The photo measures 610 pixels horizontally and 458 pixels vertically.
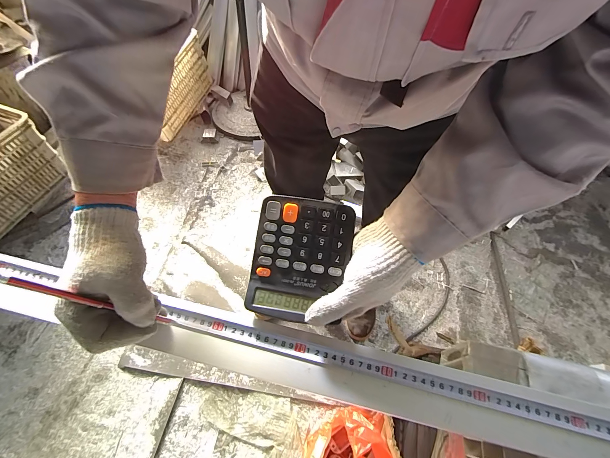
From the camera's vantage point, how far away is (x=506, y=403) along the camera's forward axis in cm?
30.0

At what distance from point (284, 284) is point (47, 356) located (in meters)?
1.011

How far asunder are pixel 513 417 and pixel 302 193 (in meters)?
0.568

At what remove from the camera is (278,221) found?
34.3 centimetres

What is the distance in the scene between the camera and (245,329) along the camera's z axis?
13.02 inches

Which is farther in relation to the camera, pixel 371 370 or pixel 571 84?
pixel 371 370

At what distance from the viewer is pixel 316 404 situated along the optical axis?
0.848 meters

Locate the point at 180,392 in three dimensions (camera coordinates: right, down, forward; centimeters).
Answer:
(-37.5, 49.2, 83.4)

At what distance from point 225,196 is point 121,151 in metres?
0.992

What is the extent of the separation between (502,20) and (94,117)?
0.324m

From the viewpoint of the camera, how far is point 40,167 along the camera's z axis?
42.00 inches

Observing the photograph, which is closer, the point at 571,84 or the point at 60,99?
the point at 571,84

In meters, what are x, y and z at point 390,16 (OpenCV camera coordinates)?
(0.059, -0.147, 0.191)

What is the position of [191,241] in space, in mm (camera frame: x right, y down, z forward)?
(-455, 50, 1108)

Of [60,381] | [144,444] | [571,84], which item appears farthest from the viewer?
[60,381]

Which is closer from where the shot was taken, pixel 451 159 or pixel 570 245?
pixel 451 159

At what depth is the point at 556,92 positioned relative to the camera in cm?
21.8

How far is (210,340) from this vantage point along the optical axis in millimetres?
324

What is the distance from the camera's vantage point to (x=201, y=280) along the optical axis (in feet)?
3.366

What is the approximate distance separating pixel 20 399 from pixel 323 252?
1087 mm

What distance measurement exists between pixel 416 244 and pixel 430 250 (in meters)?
0.014

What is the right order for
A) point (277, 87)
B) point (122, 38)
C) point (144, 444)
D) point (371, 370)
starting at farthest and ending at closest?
point (144, 444), point (277, 87), point (371, 370), point (122, 38)

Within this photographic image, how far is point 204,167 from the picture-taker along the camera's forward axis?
133.4cm
